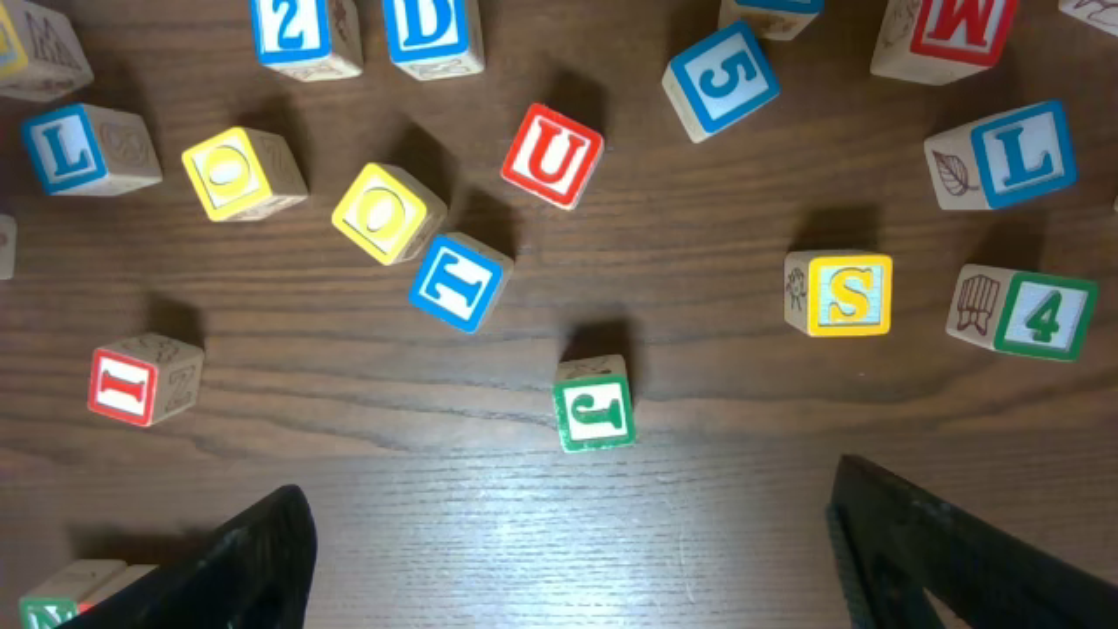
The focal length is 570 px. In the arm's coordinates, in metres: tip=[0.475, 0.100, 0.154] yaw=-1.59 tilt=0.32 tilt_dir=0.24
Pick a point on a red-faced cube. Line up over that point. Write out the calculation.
Red-faced cube: at (552, 158)
Going straight down, the gripper lands at: (586, 348)
Error right in the picture ≈ -0.012 m
Error up in the picture ≈ 0.078 m
Picture right, in the arm's axes = (cos(yaw), sin(yaw)) = (cos(-1.59), sin(-1.59)) = (-0.019, -1.000)
Picture up, in the arm's axes = (-sin(yaw), cos(yaw)) = (1.000, -0.019)
Move = error right * picture right + error up * picture up = -0.012 * (-0.019, -1.000) + 0.078 * (1.000, -0.019) = (0.078, 0.011) m
New position = tip + move = (0.475, 0.100) + (0.078, 0.011) = (0.553, 0.111) m
Length of the move = sqrt(0.078^2 + 0.011^2) = 0.079 m
Lined up to begin with (within 0.02 m)? 0.079 >= 0.02, so no
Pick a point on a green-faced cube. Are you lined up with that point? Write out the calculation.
Green-faced cube: at (591, 381)
Going straight down, the gripper lands at: (586, 348)
Error right in the picture ≈ 0.003 m
Error up in the picture ≈ -0.008 m
Picture right, in the arm's axes = (cos(yaw), sin(yaw)) = (cos(-1.59), sin(-1.59)) = (-0.019, -1.000)
Picture up, in the arm's axes = (-sin(yaw), cos(yaw)) = (1.000, -0.019)
Move = error right * picture right + error up * picture up = 0.003 * (-0.019, -1.000) + (-0.008) * (1.000, -0.019) = (-0.008, -0.003) m
New position = tip + move = (0.475, 0.100) + (-0.008, -0.003) = (0.467, 0.097) m
Length of the move = sqrt((-0.008)^2 + (-0.003)^2) = 0.009 m
Lined up (within 0.02 m)? 0.009 < 0.02, so yes
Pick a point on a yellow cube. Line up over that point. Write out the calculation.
Yellow cube: at (241, 168)
Going straight down, the gripper lands at: (586, 348)
Error right in the picture ≈ -0.135 m
Error up in the picture ≈ 0.074 m
Picture right, in the arm's axes = (cos(yaw), sin(yaw)) = (cos(-1.59), sin(-1.59)) = (-0.019, -1.000)
Picture up, in the arm's axes = (-sin(yaw), cos(yaw)) = (1.000, -0.019)
Move = error right * picture right + error up * picture up = -0.135 * (-0.019, -1.000) + 0.074 * (1.000, -0.019) = (0.077, 0.134) m
New position = tip + move = (0.475, 0.100) + (0.077, 0.134) = (0.552, 0.234) m
Length of the move = sqrt(0.077^2 + 0.134^2) = 0.155 m
Lined up to begin with (within 0.02 m)? 0.155 >= 0.02, so no
